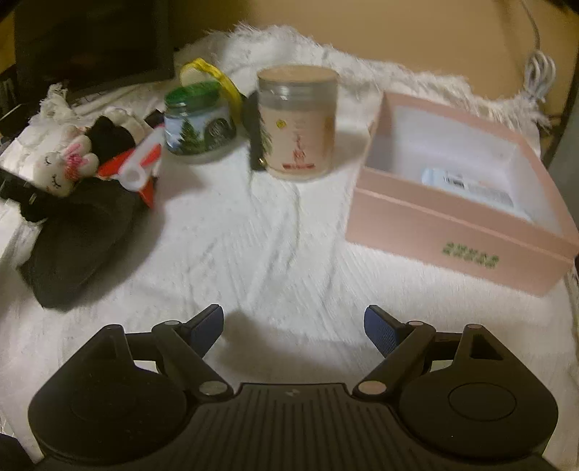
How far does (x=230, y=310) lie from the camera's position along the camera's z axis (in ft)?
0.54

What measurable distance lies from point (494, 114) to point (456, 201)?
25.0 centimetres

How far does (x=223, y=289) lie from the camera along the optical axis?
0.17 metres

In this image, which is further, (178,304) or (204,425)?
(178,304)

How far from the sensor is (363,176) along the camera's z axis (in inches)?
6.33

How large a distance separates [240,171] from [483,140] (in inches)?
11.71

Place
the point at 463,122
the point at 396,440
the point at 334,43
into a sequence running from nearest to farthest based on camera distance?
the point at 396,440 → the point at 463,122 → the point at 334,43

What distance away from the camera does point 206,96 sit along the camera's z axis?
0.23 meters

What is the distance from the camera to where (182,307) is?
164 millimetres

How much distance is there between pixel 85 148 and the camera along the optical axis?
9.75 inches

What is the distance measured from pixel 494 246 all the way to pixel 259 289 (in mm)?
168

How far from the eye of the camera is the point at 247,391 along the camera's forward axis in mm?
56

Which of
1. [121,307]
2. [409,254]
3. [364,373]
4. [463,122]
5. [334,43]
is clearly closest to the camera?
[364,373]

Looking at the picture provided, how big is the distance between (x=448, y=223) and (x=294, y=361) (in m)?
0.13

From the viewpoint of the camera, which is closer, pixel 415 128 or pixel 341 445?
pixel 341 445

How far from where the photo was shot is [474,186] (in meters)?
0.23

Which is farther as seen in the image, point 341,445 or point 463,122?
point 463,122

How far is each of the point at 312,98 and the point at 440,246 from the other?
149 millimetres

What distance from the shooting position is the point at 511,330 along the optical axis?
14.7cm

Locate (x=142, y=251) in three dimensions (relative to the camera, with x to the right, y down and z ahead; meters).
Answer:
(-0.125, 0.004, 0.195)

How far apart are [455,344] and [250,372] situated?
108mm

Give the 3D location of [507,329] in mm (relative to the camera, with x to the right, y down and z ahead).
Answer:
(159, 62, 148)

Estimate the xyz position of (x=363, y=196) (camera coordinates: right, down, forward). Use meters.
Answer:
(0.044, -0.032, 0.168)
